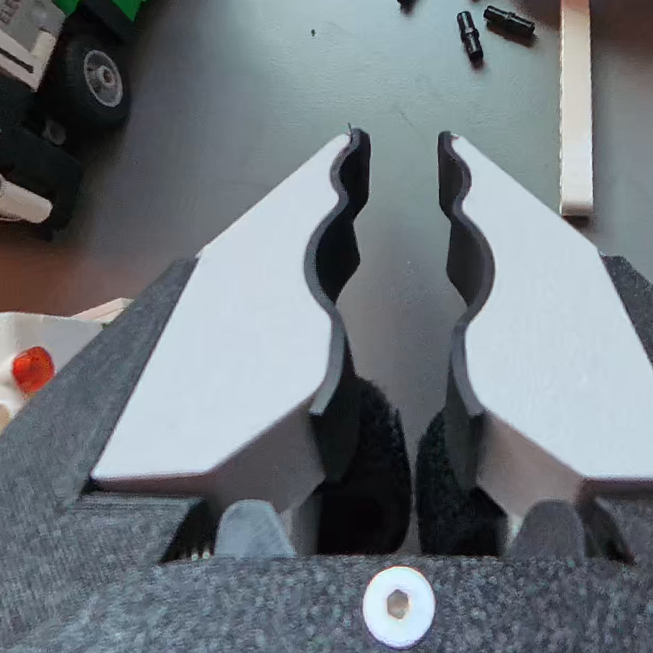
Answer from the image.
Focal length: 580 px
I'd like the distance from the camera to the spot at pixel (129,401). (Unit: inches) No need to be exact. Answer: 3 inches
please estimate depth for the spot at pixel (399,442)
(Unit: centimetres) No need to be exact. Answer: 15 centimetres
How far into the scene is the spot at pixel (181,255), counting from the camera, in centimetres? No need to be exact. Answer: 18 centimetres
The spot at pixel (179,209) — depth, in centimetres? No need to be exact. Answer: 18 centimetres
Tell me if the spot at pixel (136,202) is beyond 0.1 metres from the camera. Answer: yes
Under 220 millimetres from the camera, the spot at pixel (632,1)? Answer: yes
